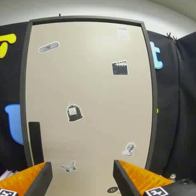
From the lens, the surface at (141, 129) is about 343 mm away.
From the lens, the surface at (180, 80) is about 954 mm away.
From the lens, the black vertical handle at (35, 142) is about 306 mm away.
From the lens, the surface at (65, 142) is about 318 mm away.
